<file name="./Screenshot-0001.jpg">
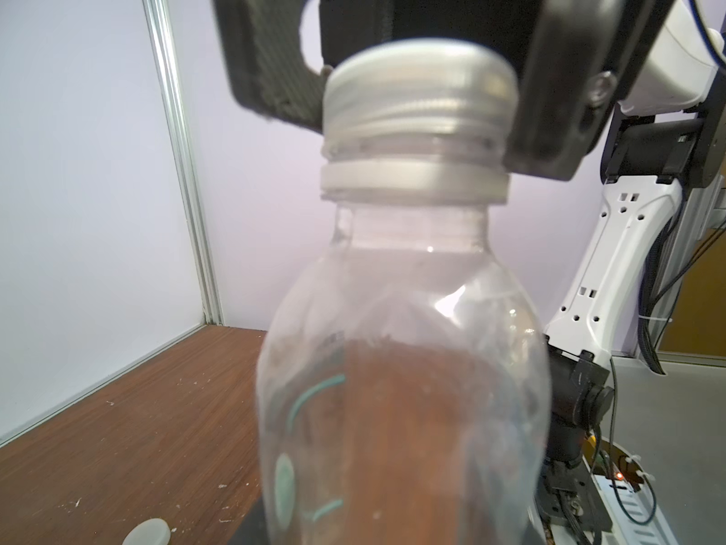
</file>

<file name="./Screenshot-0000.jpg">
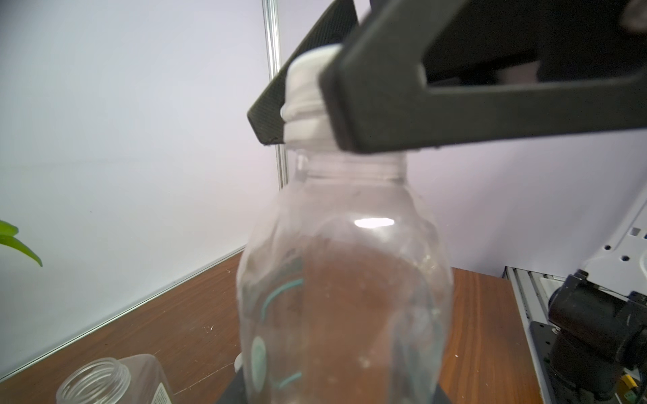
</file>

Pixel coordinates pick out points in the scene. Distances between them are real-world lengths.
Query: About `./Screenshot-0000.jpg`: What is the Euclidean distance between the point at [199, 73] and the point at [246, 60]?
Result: 5.7 inches
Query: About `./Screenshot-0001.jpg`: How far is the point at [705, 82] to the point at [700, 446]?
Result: 16.8 inches
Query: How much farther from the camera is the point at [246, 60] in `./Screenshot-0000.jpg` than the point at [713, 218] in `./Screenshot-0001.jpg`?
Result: 5.1 inches
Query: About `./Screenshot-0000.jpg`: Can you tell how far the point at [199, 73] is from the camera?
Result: 20.8 inches
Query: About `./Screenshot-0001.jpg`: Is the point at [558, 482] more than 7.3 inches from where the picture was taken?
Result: yep
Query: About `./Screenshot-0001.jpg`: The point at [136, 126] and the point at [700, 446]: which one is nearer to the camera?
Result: the point at [700, 446]
